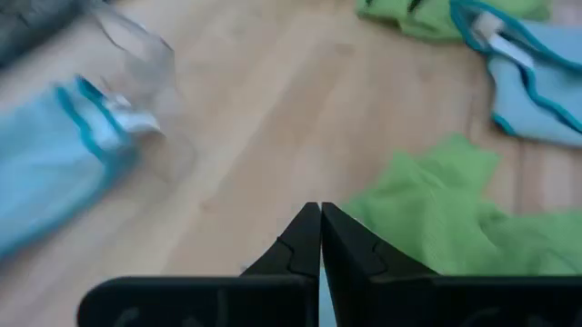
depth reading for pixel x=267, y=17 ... 400 mm.
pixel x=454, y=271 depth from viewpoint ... 186 mm.
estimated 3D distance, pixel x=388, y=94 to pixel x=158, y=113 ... 247 mm.
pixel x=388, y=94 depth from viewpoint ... 322 mm.
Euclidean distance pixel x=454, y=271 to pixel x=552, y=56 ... 287 mm.
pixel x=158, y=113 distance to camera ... 305 mm.
